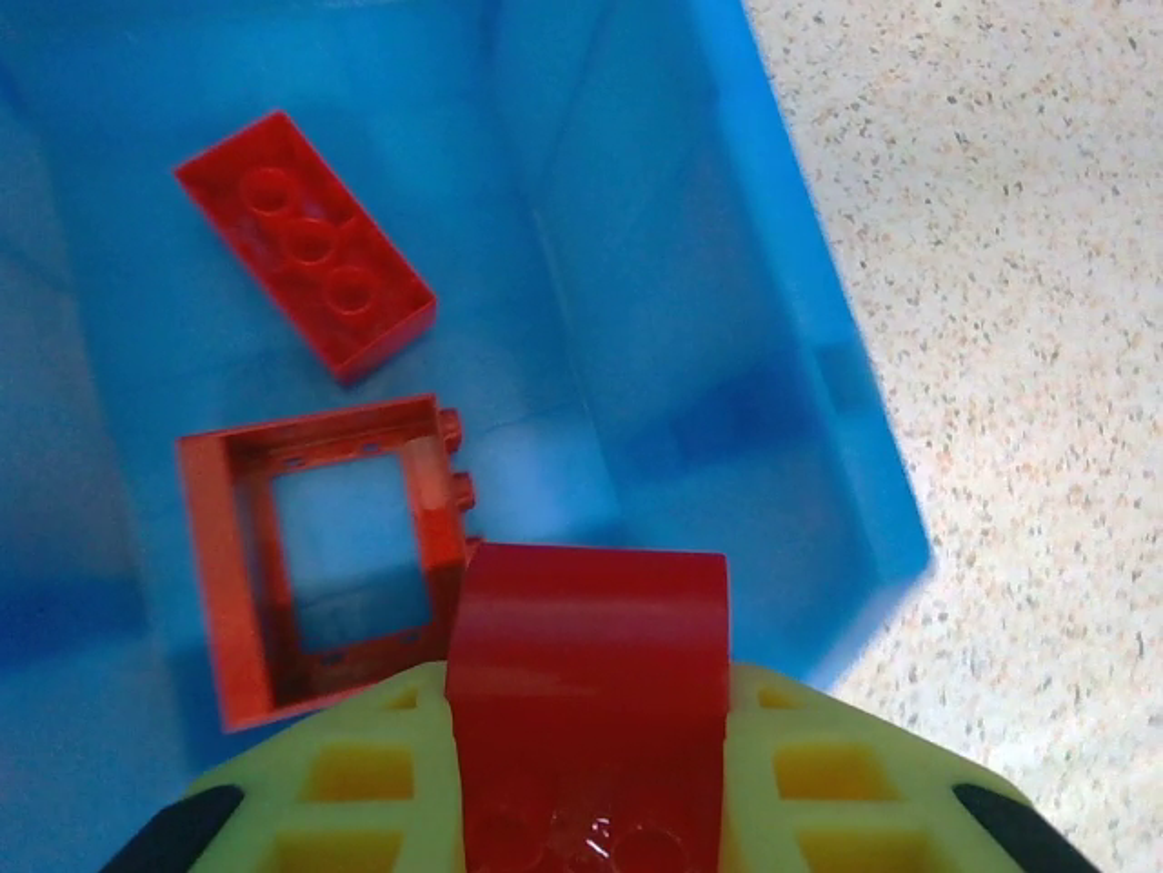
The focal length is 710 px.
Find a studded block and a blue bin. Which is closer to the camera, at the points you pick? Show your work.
Studded block: pixel (304, 244), depth ≈ 17.7 cm
Blue bin: pixel (802, 417), depth ≈ 11.5 cm
Depths: 11.5 < 17.7
Answer: blue bin
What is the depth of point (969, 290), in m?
0.25
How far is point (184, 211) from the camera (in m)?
0.19
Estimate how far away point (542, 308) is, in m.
0.21
